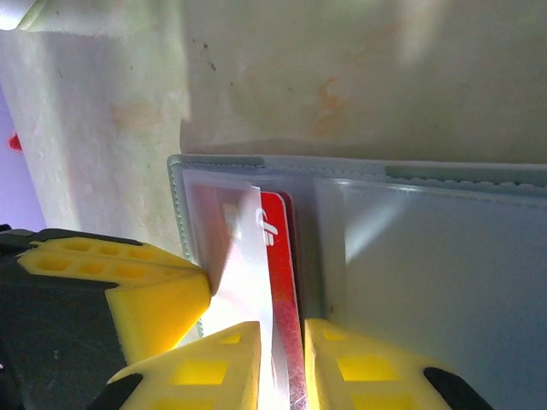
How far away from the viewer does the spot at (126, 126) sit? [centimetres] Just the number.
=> 17.9
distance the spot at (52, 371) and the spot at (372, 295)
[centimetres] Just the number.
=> 9.9
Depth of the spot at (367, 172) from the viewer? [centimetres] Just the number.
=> 7.9
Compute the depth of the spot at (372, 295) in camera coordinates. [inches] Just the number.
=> 3.4
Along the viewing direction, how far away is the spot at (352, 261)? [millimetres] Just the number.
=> 89
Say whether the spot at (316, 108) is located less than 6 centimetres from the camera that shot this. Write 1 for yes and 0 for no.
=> 0
